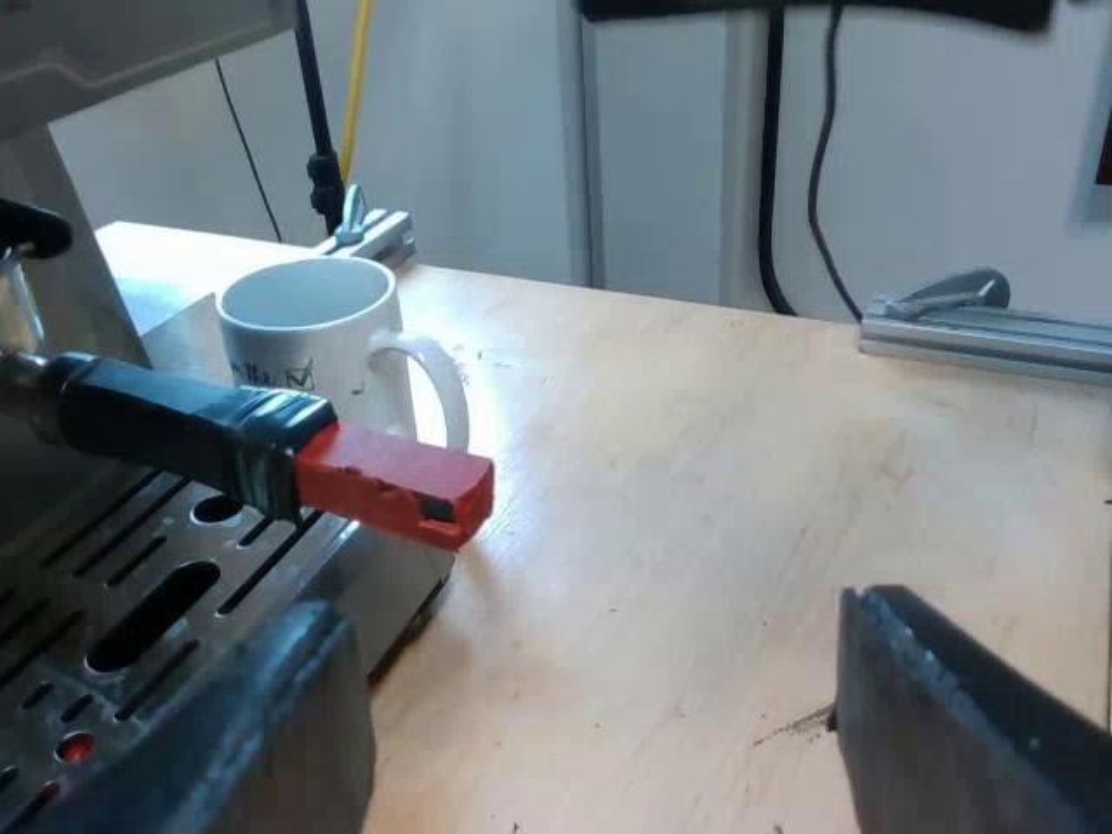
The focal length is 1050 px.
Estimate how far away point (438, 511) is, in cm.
24.2
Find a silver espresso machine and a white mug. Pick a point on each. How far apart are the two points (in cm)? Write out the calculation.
Silver espresso machine: pixel (136, 574), depth ≈ 37.5 cm
White mug: pixel (318, 337), depth ≈ 45.1 cm
Gap in the image plane ≈ 10.2 cm
Depth gap = 45.1 − 37.5 = 7.6 cm
Total distance = √(gap in the image plane² + depth gap²) = √(10.2² + 7.6²) = 12.7 cm
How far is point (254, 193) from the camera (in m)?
1.560
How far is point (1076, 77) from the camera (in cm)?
110.8
